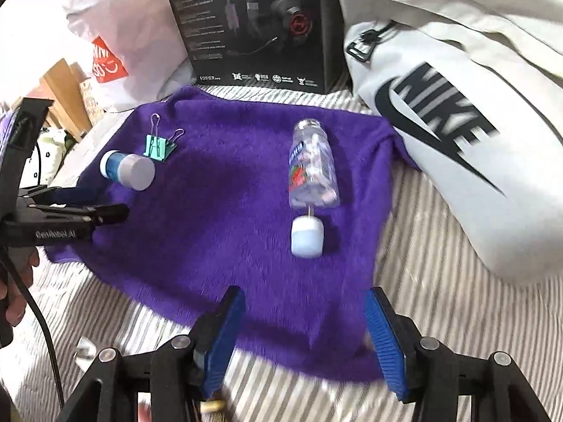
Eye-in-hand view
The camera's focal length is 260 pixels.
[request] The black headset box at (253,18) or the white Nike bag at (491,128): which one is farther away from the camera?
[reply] The black headset box
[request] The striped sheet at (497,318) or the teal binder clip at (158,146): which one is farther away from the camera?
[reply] The teal binder clip
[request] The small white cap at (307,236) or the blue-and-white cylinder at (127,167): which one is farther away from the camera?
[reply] The blue-and-white cylinder
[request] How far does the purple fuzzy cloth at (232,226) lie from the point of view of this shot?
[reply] About 0.211 metres
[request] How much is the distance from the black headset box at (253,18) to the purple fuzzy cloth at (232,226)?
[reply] About 0.240 metres
